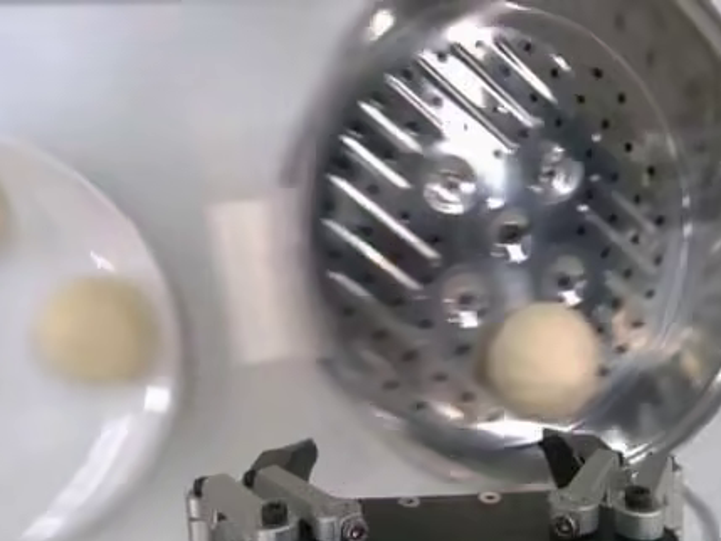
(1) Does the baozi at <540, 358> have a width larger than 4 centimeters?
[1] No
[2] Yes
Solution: [2]
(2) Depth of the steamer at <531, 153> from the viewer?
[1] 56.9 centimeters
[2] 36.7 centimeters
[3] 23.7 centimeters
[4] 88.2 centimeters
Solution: [2]
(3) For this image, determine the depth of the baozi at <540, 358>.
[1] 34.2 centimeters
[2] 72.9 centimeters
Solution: [1]
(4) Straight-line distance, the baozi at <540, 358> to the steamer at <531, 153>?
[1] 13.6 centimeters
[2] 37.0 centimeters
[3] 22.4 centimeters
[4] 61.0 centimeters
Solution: [1]
